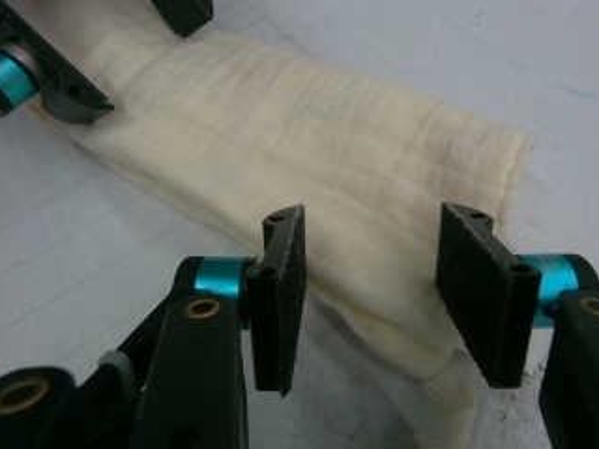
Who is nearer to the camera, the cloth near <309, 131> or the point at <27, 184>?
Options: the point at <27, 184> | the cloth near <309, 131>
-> the cloth near <309, 131>
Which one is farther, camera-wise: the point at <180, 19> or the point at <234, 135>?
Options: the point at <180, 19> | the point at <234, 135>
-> the point at <180, 19>
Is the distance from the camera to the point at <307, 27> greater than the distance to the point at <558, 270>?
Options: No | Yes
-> Yes
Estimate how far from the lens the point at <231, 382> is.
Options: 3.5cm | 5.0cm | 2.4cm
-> 5.0cm
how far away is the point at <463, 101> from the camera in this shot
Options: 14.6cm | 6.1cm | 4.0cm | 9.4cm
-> 14.6cm
